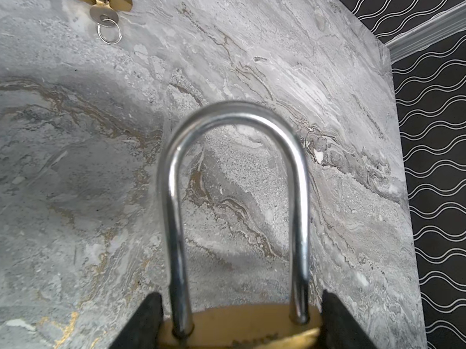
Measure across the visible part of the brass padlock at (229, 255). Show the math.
Actual span: about 4.3 cm
Opposite edges: (168, 255), (308, 255)
Span in the image = 308 - 168 = 140 px
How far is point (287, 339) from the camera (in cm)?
7.1
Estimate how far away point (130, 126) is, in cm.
21.0
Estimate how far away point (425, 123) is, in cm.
58.8
